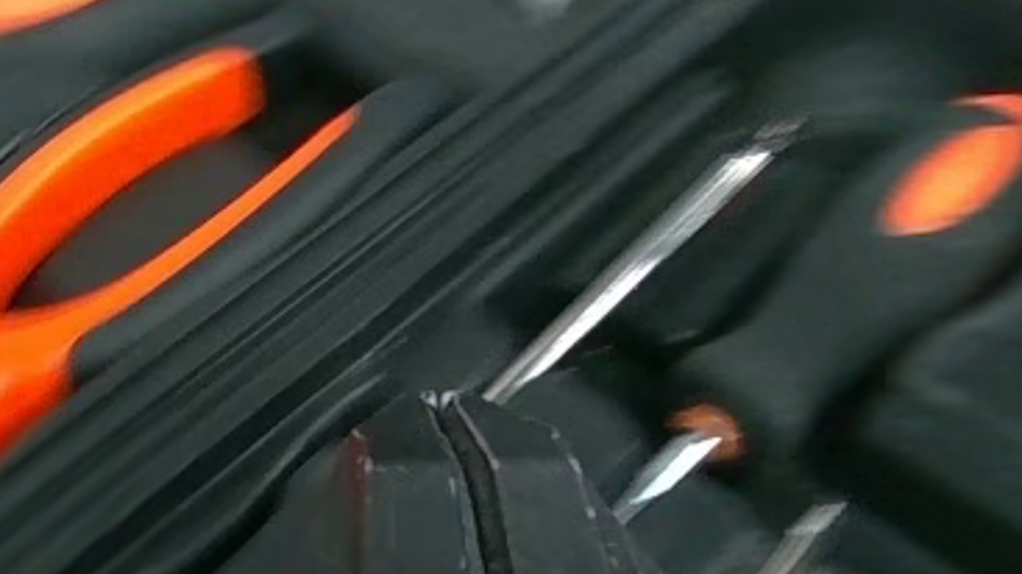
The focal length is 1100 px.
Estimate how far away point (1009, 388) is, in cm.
13.9
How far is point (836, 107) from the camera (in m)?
0.18
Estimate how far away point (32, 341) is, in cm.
15.2
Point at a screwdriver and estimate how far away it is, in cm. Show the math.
Position in the image: (948, 210)
Opposite edges: (795, 258), (880, 357)
Size in pixels = √((880 − 795)² + (357 − 258)²) = 130 px
Actual size ≈ 1.9 cm
Depth = focal length × actual size / size in pixels = 1100 × 1.9 / 130 = 16.1 cm
